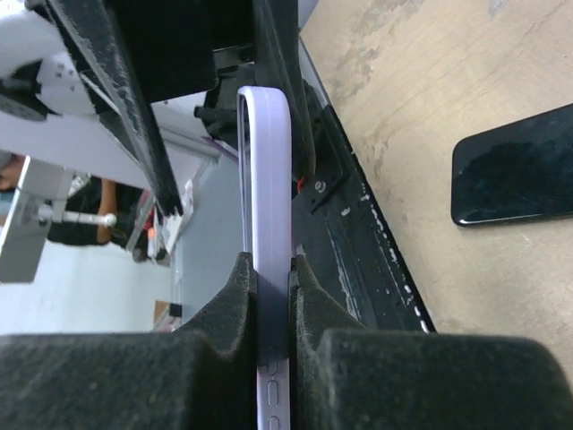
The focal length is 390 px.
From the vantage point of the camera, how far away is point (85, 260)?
9.195 ft

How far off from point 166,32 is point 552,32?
0.264 meters

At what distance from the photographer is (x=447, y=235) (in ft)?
1.004

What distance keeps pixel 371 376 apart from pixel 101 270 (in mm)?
3141

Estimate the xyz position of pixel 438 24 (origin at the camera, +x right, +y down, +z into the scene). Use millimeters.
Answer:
(144, -181, 373)

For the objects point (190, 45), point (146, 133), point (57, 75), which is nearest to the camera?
point (146, 133)

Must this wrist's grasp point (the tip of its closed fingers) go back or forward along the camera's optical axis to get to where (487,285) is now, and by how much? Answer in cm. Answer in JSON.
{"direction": "forward", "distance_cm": 11.9}

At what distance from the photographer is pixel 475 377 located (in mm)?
32

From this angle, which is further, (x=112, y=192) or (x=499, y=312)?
(x=112, y=192)

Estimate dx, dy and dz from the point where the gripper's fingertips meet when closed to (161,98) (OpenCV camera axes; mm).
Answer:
(-58, -76, 43)

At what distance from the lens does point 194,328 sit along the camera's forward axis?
7.8 centimetres

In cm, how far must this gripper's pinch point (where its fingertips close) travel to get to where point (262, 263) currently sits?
3.7

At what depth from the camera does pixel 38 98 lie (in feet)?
1.429

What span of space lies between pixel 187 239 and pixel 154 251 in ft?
1.585

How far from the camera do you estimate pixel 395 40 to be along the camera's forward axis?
423mm

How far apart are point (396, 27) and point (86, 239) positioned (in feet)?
5.579

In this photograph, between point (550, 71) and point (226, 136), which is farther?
point (226, 136)

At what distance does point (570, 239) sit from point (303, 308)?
21.7 centimetres

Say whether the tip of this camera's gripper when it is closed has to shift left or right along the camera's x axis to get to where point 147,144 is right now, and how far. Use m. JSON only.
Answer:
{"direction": "left", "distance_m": 0.043}

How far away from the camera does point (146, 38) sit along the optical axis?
0.169 meters

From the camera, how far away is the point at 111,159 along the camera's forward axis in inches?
37.87

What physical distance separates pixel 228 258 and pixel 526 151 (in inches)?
18.92

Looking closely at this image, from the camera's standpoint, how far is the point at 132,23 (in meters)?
0.164

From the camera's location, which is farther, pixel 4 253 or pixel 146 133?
pixel 4 253

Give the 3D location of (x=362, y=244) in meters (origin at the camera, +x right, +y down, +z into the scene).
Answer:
(0.074, 0.029, 0.382)

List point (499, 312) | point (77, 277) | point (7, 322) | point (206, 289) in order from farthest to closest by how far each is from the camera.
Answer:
point (77, 277) → point (7, 322) → point (206, 289) → point (499, 312)

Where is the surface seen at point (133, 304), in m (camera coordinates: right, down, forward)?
(-1.137, 0.663, 2.849)
